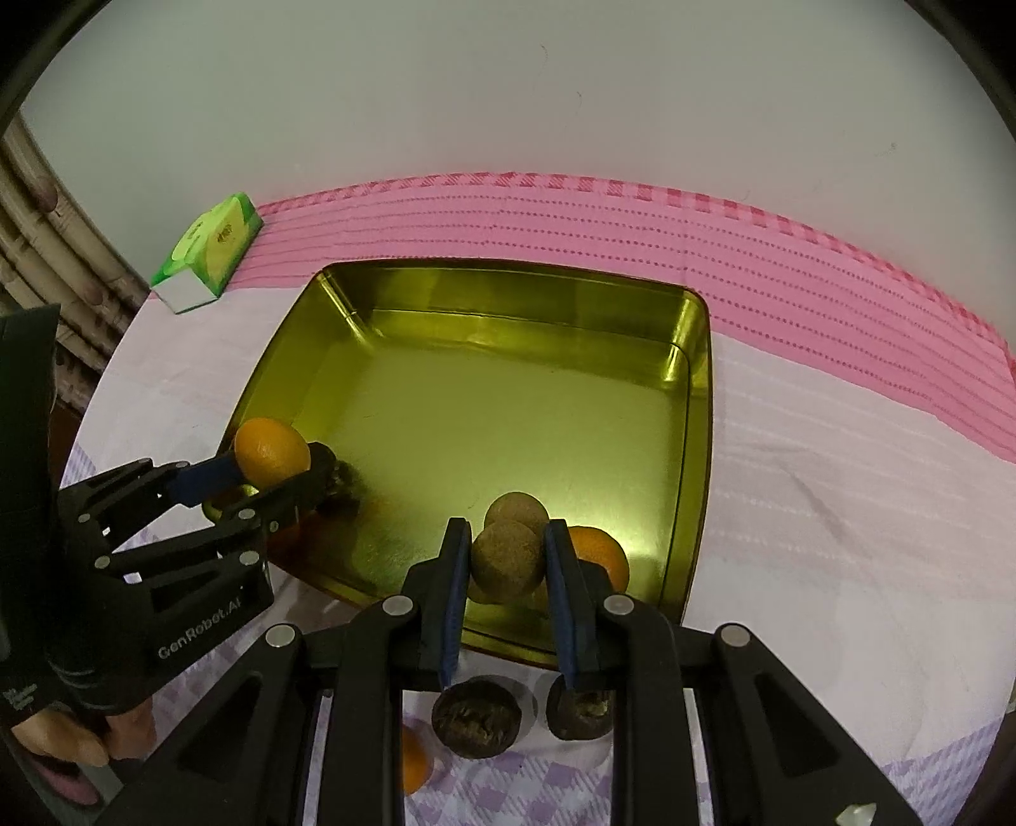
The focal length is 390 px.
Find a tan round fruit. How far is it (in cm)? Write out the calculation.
Position in the image: (506, 560)
Edge pixels: (489, 525), (524, 595)
Size in the image = sqrt((524 - 489)**2 + (595 - 525)**2) = 78 px
Real size ~ 2.3 cm
Distance from the camera = focal length * real size / size in the image = 390 * 2.3 / 78 = 11.5 cm
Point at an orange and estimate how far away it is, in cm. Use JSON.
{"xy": [270, 451], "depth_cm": 15.1}
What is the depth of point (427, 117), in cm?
27.1
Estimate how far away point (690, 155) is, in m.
0.235
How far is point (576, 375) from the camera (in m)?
0.214
